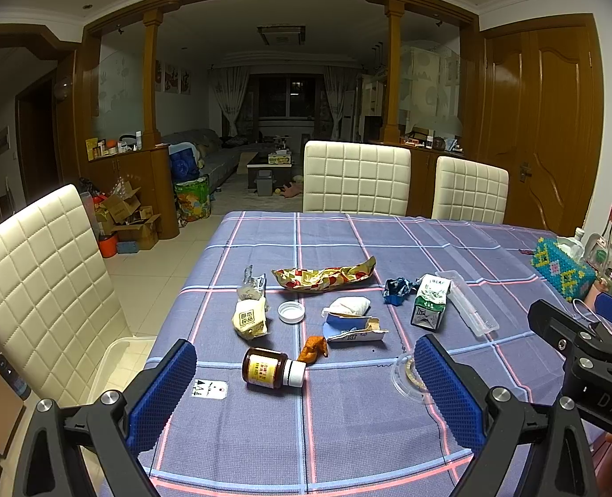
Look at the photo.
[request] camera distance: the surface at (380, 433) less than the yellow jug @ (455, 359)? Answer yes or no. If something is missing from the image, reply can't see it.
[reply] can't see it
[request] Length of the straight line joining the surface at (258, 316) and the long patterned wrapper @ (325, 276)? (in mm) Digits only. If something is missing from the image, reply can't see it.
[reply] 149
[request] Point to a yellow wrapper, then give the depth in mm. If something is missing from the image, reply can't see it.
[reply] (250, 318), 357 mm
[request] How far does the surface at (493, 398) sit from the surface at (344, 349)? (in mm) Digits only.
[reply] 306
[request] Tell me the distance from the viewpoint to the floor @ (144, 272). (in mm) Digits only. If something is missing from the image, reply can't see it.
[reply] 1832
[request] how far apart the surface at (492, 239) and the surface at (287, 480)
(in mm) Digits only.
[reply] 829
